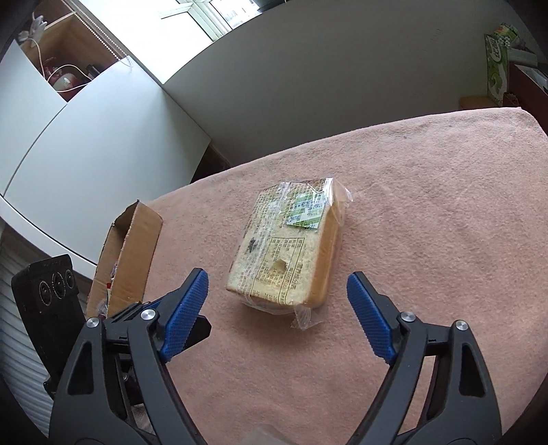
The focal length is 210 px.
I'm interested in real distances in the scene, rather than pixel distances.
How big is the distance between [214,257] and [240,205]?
2.79 inches

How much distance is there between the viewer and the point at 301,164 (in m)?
0.24

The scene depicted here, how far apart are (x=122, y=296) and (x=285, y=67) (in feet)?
2.20

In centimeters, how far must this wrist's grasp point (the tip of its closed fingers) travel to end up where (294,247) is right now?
2.2

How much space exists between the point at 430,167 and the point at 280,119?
611mm

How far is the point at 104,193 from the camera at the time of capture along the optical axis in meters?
0.42

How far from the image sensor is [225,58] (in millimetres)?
493

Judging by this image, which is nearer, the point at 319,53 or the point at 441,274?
the point at 441,274

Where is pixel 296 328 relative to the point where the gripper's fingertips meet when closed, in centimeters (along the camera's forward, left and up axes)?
(1.7, -1.5, -5.0)

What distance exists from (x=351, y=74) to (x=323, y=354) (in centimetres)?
65.3

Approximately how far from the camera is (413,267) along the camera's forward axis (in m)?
0.12

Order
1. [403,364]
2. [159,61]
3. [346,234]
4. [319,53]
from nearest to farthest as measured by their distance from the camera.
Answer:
[403,364] < [346,234] < [319,53] < [159,61]

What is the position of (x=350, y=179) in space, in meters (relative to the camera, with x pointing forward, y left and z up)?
(0.193, -0.073, 0.036)

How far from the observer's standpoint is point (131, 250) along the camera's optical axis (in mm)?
275

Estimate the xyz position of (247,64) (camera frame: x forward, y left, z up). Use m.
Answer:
(0.510, 0.084, 0.456)

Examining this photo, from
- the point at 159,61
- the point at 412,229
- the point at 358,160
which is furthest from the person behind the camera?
the point at 159,61

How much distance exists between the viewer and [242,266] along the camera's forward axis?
16.0cm

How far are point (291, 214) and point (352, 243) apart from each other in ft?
0.18

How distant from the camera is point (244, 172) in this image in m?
0.29

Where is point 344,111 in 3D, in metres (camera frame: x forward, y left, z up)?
(0.599, -0.224, 0.341)

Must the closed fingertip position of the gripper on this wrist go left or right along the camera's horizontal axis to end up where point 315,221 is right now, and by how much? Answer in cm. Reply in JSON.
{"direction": "right", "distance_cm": 2.6}

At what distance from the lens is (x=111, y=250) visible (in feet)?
1.20

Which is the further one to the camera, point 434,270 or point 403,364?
point 434,270

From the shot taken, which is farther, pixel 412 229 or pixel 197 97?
pixel 197 97

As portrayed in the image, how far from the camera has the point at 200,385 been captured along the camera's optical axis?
0.15 meters

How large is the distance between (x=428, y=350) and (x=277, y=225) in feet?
0.43

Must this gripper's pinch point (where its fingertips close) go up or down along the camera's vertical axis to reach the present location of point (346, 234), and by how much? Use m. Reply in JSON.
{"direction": "up", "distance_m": 0.021}
